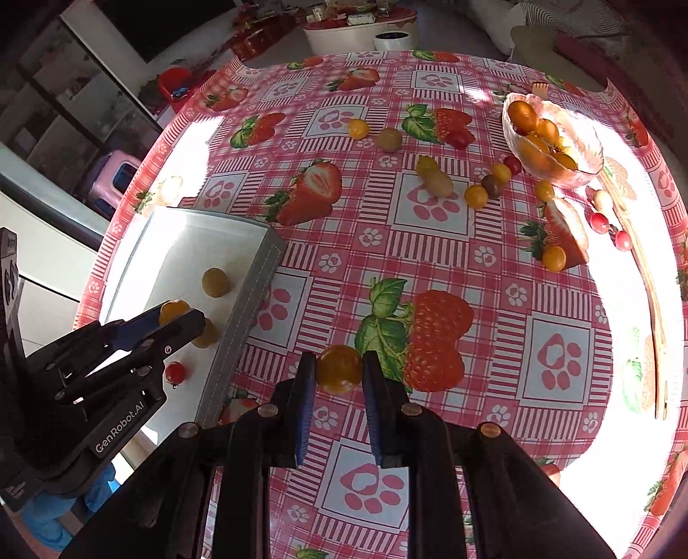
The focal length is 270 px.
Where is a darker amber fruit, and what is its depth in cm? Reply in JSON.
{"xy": [339, 369], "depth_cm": 11.2}
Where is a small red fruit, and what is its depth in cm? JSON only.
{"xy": [175, 372], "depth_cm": 20.5}
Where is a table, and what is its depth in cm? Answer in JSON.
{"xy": [430, 266], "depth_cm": 19.7}
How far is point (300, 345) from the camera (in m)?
0.204
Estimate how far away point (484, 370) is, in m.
0.163
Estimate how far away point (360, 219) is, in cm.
22.5
